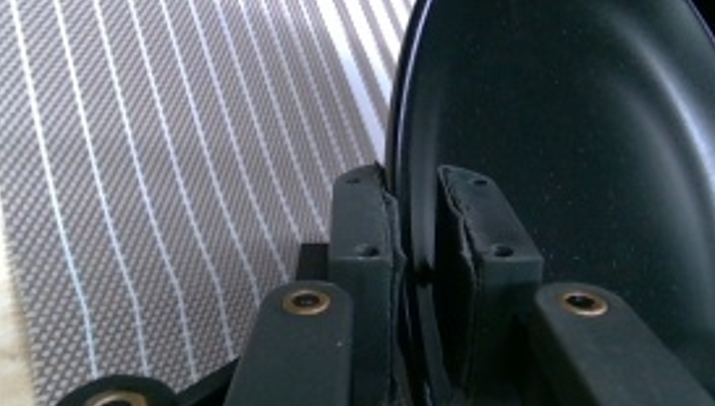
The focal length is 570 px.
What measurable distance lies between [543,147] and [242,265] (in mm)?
102

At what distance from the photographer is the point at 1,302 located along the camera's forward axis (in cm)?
13.2

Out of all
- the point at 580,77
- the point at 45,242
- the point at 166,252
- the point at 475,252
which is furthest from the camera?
the point at 580,77

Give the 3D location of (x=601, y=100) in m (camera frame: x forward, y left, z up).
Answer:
(0.199, -0.086, 0.036)

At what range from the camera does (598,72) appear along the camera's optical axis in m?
0.199

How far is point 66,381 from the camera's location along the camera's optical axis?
0.135 m

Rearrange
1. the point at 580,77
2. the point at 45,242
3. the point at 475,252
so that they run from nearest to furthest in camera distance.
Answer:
the point at 475,252, the point at 45,242, the point at 580,77

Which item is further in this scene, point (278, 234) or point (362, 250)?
point (278, 234)

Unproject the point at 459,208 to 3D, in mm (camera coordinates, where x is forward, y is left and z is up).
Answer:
(90, -16, -1)

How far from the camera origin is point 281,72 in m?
0.235

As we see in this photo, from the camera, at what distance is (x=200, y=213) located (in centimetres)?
17.9

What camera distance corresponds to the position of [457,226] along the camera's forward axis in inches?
3.42

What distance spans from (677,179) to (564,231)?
6.7 cm

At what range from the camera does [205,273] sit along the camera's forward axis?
17.2cm

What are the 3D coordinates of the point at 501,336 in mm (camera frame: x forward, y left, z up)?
(79, -20, -18)

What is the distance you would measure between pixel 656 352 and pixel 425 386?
0.118 feet

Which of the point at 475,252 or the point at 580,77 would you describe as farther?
the point at 580,77

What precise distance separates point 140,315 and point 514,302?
0.111 meters

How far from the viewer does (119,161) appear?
167mm

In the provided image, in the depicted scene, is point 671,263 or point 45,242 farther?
point 671,263

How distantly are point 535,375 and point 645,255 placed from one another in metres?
0.146

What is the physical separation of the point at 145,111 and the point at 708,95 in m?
0.208

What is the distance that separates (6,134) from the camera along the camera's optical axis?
0.487 feet
